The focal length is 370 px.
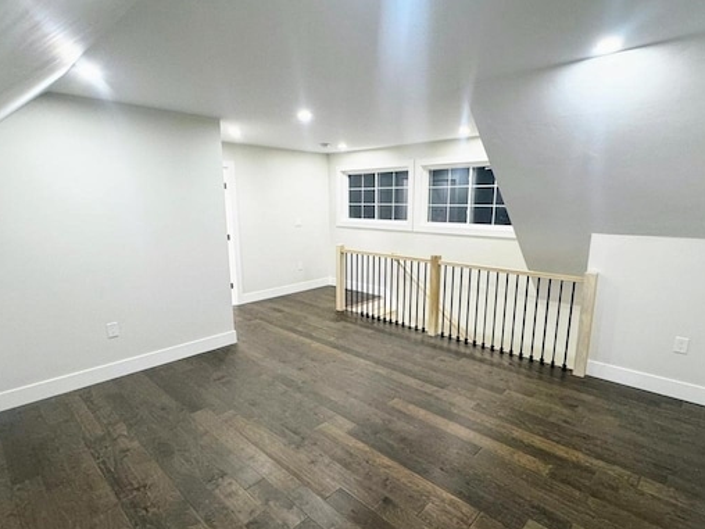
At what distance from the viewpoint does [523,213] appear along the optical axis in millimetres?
3516

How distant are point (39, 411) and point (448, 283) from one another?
4.80 m

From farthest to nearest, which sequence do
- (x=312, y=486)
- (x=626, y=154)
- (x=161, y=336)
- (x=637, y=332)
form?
(x=161, y=336), (x=637, y=332), (x=626, y=154), (x=312, y=486)

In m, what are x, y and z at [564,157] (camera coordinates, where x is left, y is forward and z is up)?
(-1.60, 2.81, 0.80)

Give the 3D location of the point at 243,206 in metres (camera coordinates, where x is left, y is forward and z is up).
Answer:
(1.58, 5.48, 0.84)

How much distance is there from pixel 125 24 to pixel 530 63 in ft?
7.13

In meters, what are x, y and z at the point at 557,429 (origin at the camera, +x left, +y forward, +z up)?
(-1.40, 2.47, -1.13)

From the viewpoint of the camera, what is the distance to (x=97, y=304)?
3219 mm

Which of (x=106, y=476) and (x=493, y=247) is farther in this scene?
(x=493, y=247)

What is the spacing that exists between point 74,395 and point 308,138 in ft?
11.9

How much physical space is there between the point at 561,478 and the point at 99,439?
114 inches

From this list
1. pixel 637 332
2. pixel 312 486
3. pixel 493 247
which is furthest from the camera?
pixel 493 247

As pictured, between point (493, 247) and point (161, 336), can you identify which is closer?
point (161, 336)

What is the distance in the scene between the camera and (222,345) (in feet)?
13.2

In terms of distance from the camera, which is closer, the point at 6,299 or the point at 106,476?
the point at 106,476

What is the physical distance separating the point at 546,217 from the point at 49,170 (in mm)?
4153

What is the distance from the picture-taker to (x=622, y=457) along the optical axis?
2202 millimetres

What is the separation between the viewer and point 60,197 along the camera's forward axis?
298cm

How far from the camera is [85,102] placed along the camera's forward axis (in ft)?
9.99

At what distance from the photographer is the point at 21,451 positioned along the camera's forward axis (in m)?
2.33

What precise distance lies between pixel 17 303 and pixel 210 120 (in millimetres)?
2229

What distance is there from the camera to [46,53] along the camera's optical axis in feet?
4.50

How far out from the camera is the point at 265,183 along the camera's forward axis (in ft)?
18.7
